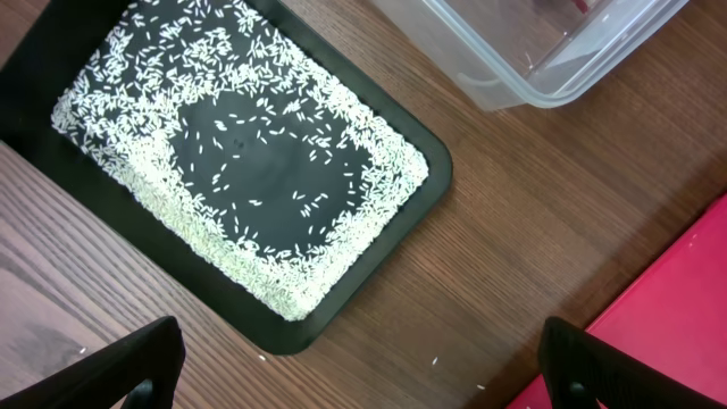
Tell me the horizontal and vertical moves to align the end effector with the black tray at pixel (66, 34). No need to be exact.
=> left 8 in, up 3 in
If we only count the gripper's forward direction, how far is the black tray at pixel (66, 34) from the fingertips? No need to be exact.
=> 8 in
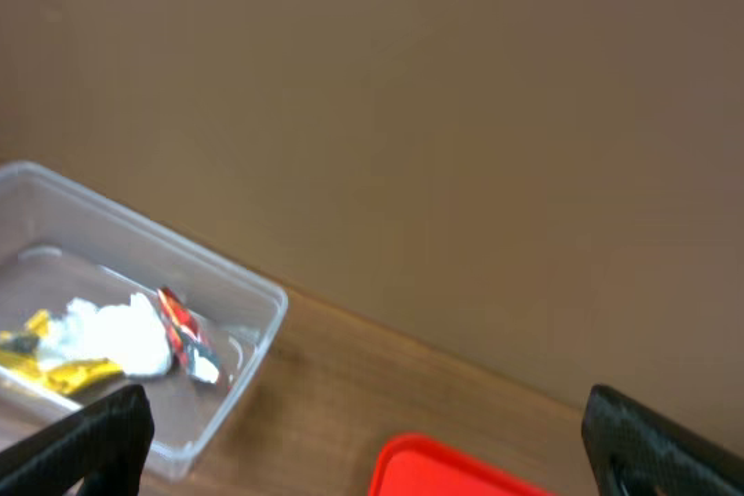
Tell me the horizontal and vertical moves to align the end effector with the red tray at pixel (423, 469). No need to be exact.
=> right 2 in, down 14 in
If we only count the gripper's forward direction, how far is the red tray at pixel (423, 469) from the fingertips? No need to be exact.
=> 10 in
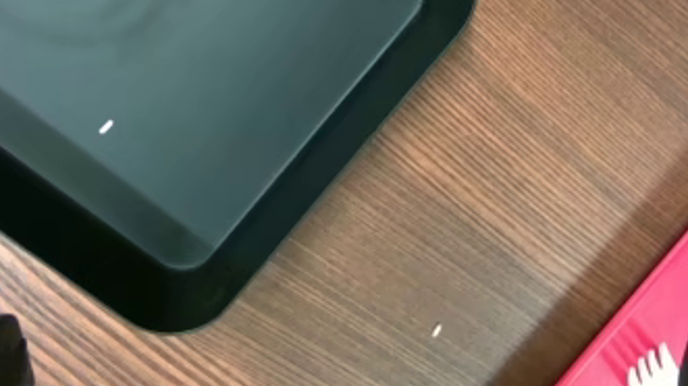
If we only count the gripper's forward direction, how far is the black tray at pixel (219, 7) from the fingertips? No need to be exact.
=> 8 in
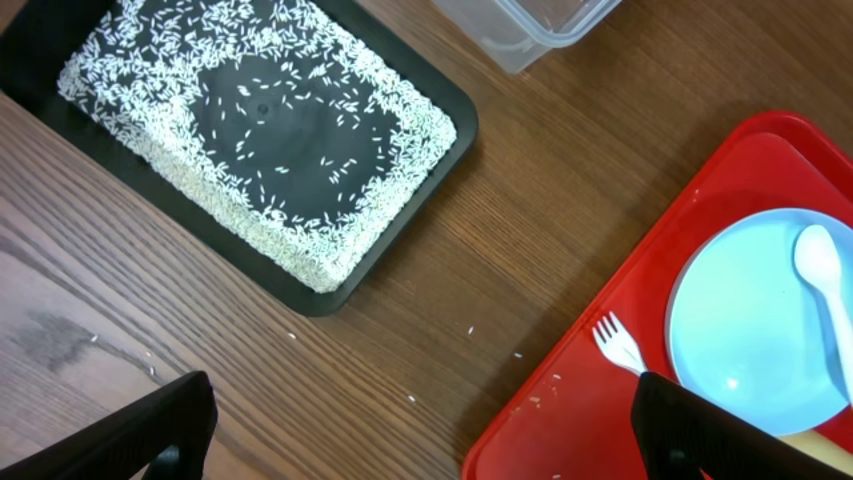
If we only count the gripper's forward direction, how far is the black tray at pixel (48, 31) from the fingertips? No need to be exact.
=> 10 in
